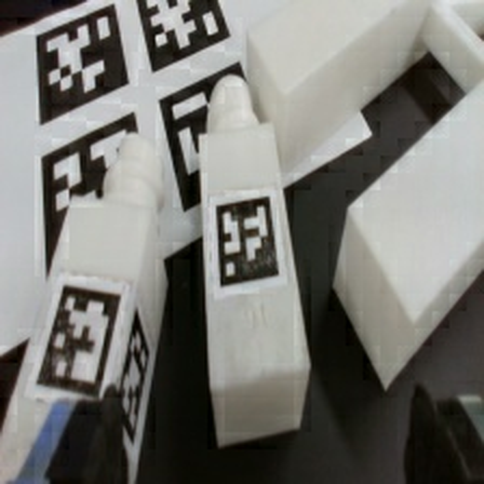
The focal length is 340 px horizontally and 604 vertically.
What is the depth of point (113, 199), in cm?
13.0
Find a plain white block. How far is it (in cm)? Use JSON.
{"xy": [314, 63], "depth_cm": 14.9}
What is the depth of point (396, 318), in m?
0.113
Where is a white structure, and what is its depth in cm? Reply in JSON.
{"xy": [258, 348], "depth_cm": 10.4}
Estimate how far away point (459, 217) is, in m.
0.120
